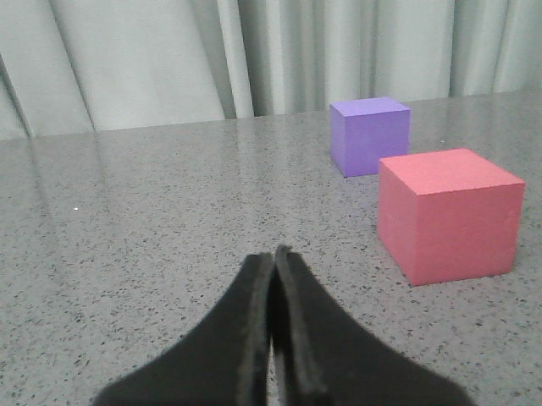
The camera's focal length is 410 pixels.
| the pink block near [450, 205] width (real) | 0.085 metres. |
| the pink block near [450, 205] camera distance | 0.223 metres. |
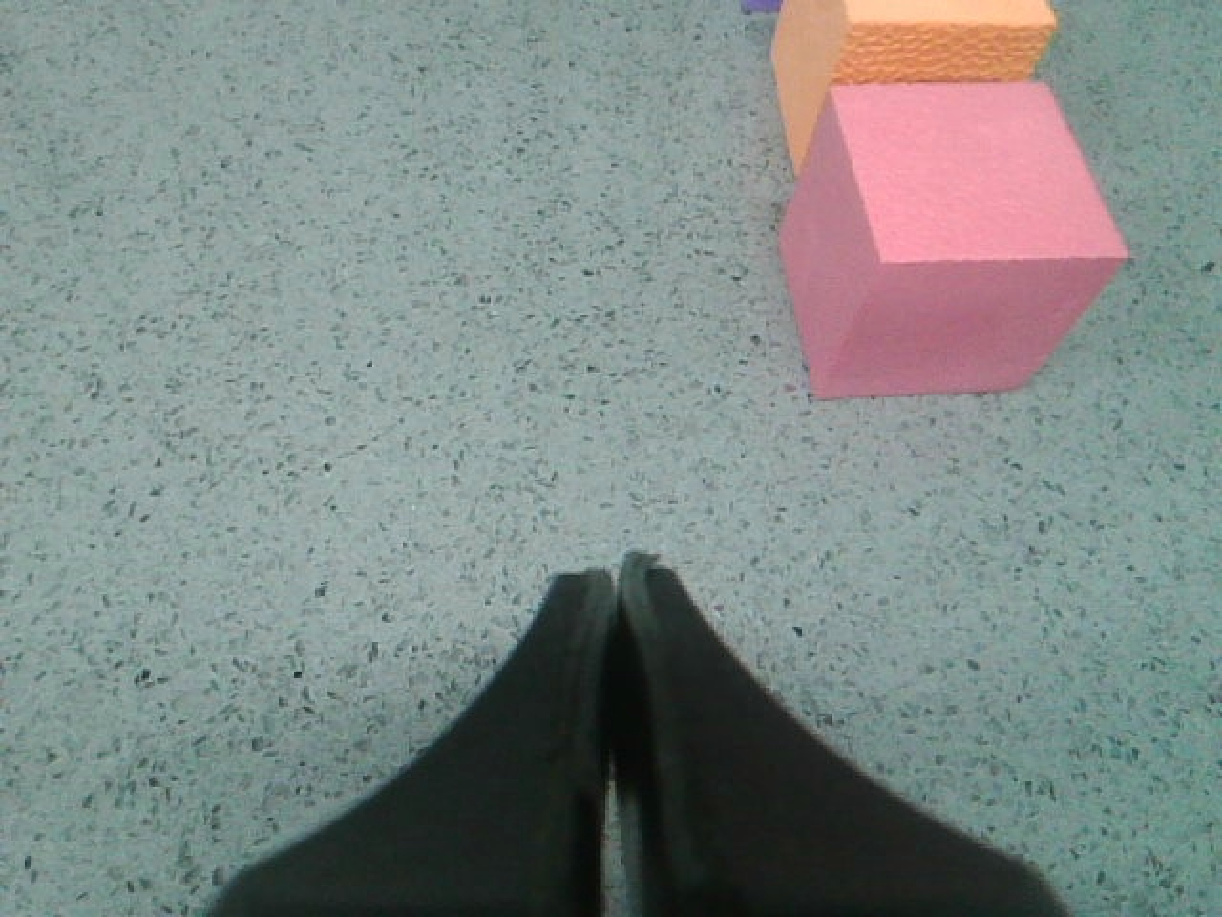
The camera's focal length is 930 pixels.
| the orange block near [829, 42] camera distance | 0.270 metres. |
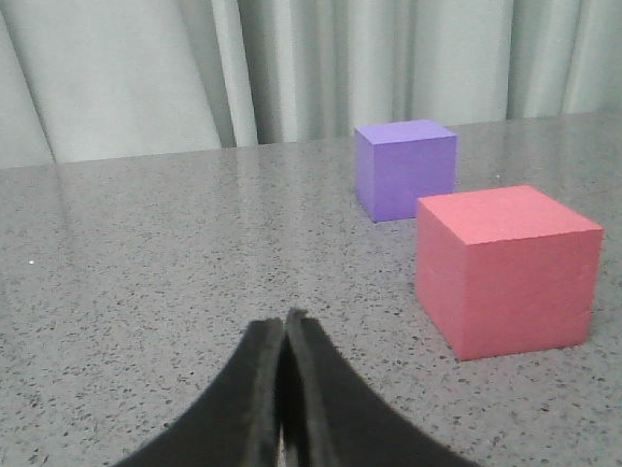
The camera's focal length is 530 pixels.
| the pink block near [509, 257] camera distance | 0.223 metres. |
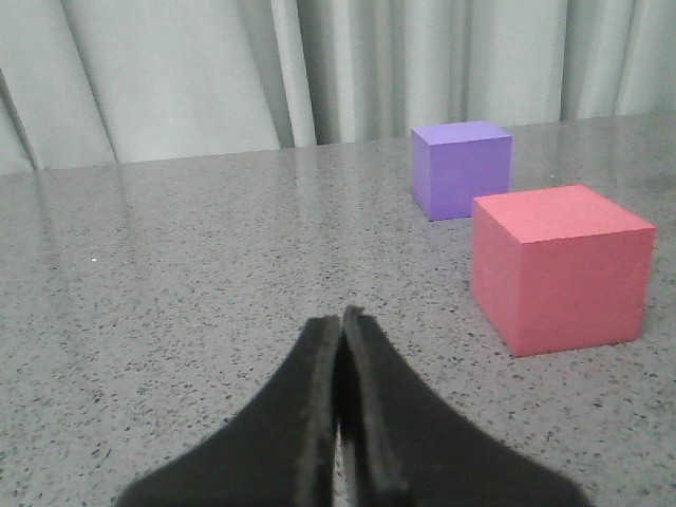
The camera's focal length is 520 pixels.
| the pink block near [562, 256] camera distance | 0.223 metres. |
